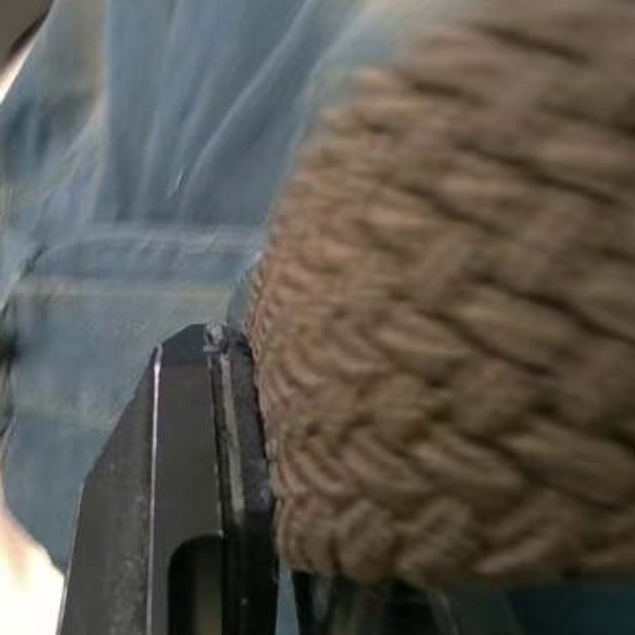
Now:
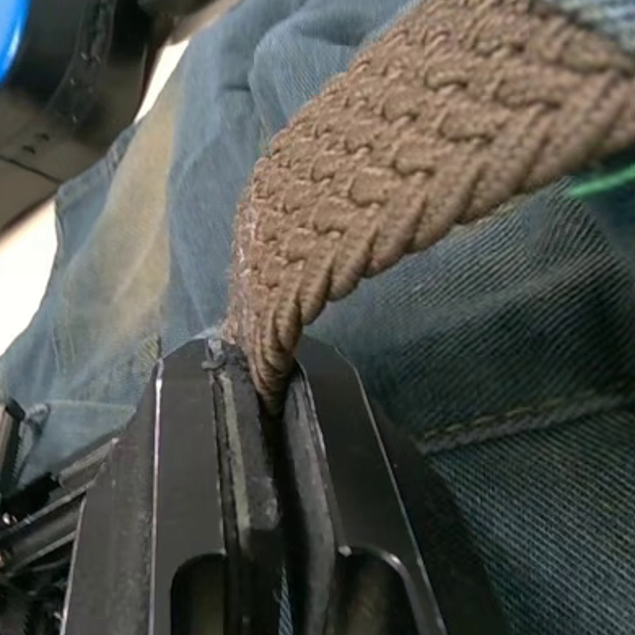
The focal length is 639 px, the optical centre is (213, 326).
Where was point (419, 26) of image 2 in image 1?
moved
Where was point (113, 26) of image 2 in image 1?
out of view
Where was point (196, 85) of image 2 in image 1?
out of view
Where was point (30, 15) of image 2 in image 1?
out of view
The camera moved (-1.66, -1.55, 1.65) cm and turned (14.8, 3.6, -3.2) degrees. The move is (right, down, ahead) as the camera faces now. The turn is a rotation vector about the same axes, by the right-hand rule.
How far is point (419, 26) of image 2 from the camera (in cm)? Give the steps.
In image 1: it moved, so can't triangulate
Depth by eye ~ 6.5 cm
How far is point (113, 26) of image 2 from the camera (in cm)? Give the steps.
In image 1: out of view, so can't triangulate
Depth by eye ~ 43.8 cm
